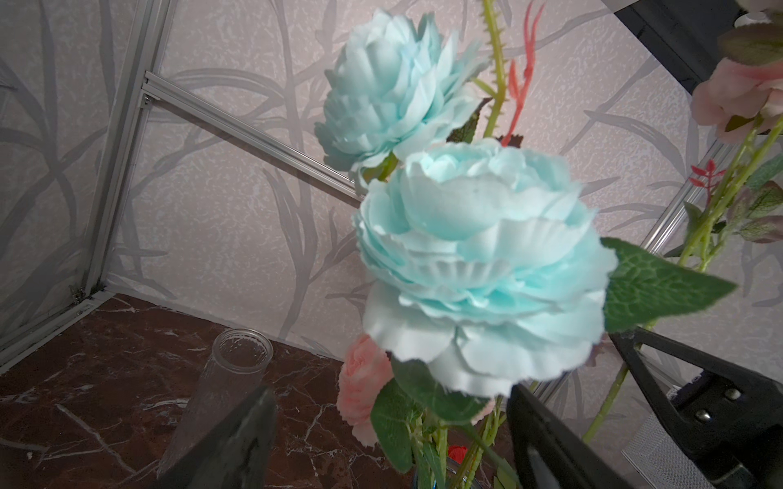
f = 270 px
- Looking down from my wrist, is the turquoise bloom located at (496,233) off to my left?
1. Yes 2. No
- 2
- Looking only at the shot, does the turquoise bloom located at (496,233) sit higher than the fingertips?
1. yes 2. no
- 1
